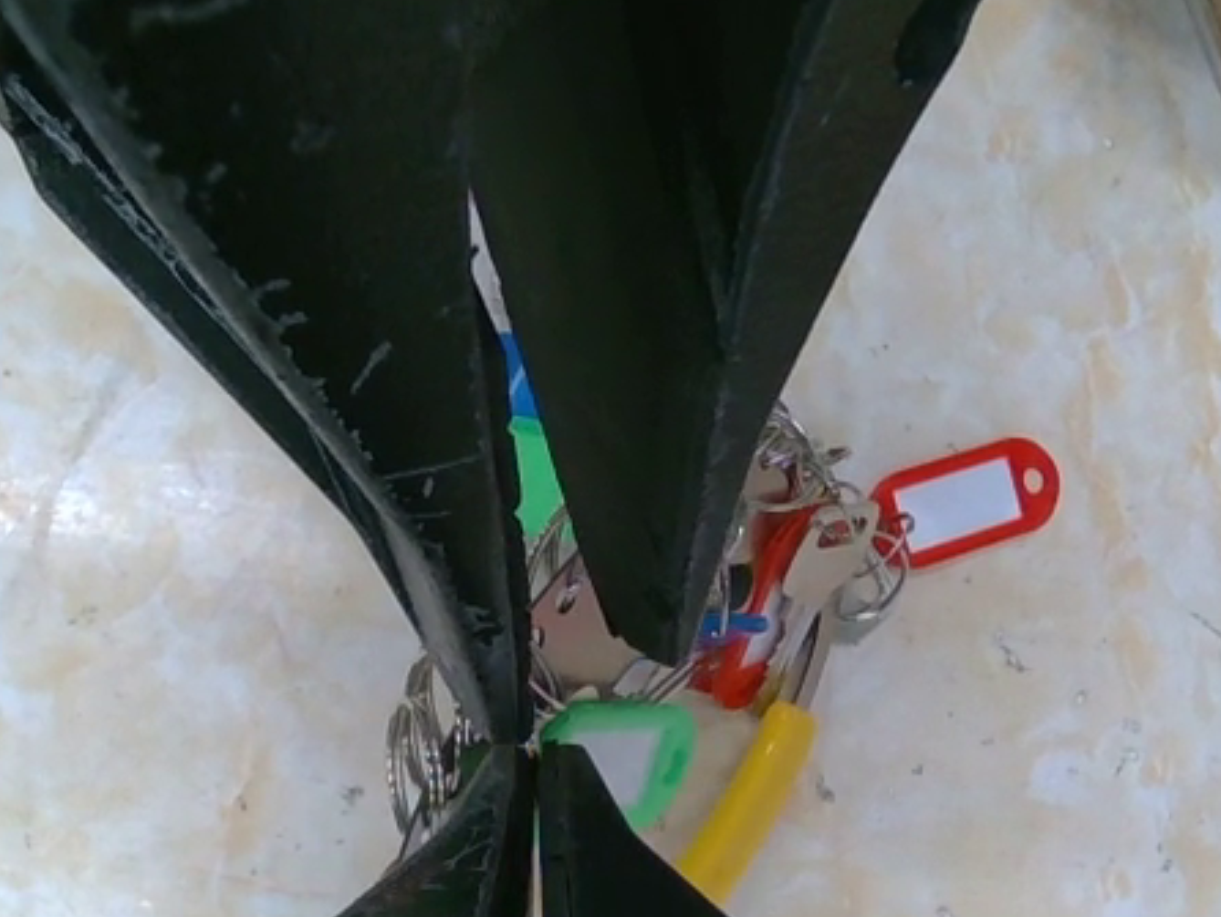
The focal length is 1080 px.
In the picture, would the red tag @ column 984, row 496 be moved right or left to get to the green tag @ column 636, row 756?
Answer: left
Please say whether the red tag @ column 984, row 496 is too wide for gripper fingers that open to 0.04 meters.
Answer: No
With respect to the green tag @ column 636, row 756, does the red tag @ column 984, row 496 appear down or up in the frame?
Answer: up
